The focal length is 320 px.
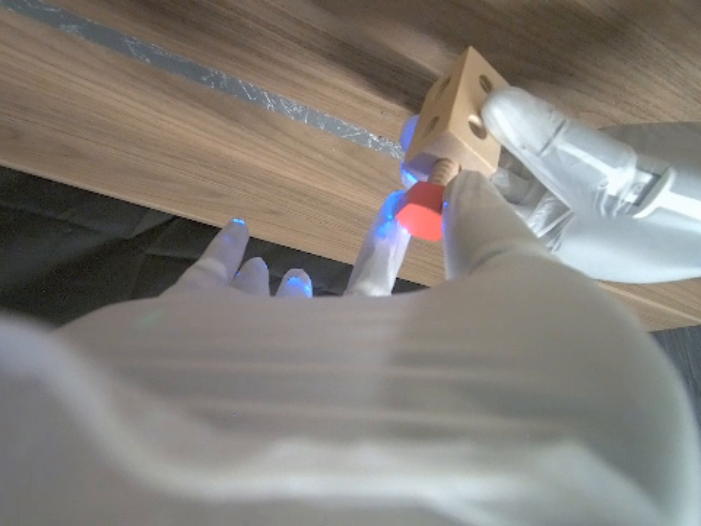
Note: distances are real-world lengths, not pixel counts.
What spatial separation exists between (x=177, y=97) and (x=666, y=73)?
15.07 inches

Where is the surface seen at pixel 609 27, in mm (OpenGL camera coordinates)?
(164, 140, -236)

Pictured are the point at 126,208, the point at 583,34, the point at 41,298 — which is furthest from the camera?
the point at 126,208

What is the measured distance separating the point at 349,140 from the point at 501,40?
139mm

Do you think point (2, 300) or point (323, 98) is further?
point (2, 300)

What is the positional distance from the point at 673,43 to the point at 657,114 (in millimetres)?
64

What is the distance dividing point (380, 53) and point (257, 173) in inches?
7.36

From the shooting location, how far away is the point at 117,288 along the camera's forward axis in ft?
1.344

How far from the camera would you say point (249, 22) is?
0.231 m

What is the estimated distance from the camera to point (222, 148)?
341 mm

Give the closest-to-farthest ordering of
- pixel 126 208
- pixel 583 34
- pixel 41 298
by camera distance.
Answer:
pixel 583 34
pixel 41 298
pixel 126 208

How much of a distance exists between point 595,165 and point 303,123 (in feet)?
0.763

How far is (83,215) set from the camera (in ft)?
1.351

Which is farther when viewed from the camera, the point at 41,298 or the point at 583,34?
the point at 41,298

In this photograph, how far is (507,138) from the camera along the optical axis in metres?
0.163

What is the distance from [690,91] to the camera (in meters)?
0.278

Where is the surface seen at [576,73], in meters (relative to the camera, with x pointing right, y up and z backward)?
(0.163, 0.128, -0.266)

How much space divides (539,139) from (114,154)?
415mm

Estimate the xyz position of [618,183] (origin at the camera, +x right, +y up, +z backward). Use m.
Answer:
(0.114, 0.031, -0.156)

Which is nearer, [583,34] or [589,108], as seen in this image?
[583,34]

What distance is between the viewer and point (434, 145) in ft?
0.556

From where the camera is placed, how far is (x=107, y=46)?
9.61 inches

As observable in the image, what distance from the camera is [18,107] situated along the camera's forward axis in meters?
0.297
